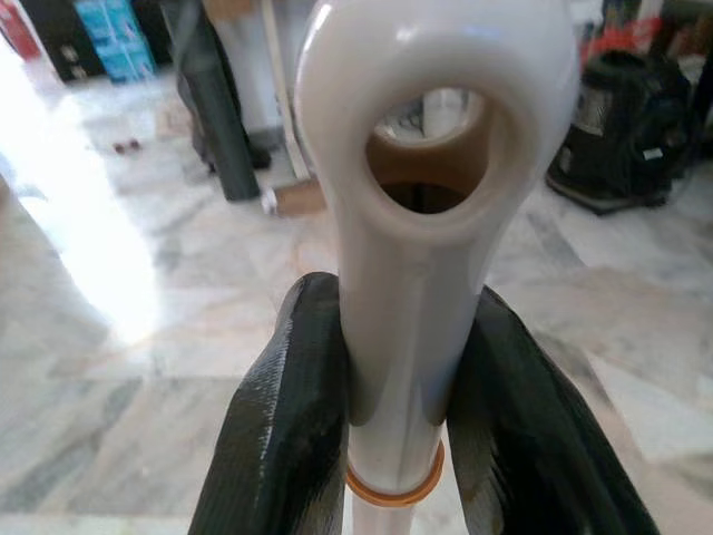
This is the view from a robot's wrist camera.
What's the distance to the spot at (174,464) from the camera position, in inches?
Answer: 35in
